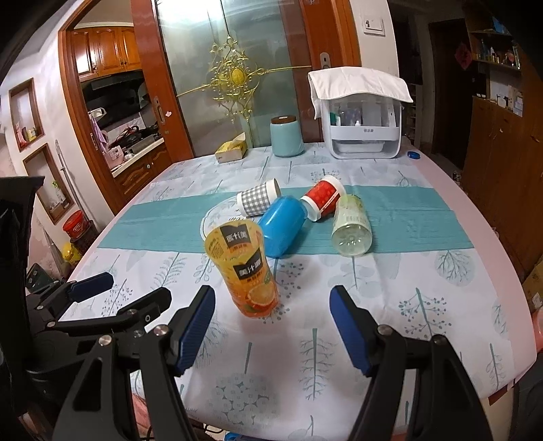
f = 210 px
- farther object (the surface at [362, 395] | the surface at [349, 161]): The surface at [349, 161].
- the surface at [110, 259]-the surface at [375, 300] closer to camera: The surface at [375, 300].
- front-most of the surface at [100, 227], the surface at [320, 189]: The surface at [320, 189].
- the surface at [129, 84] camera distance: 1.463 meters.
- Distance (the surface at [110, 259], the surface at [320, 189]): 0.549 meters.
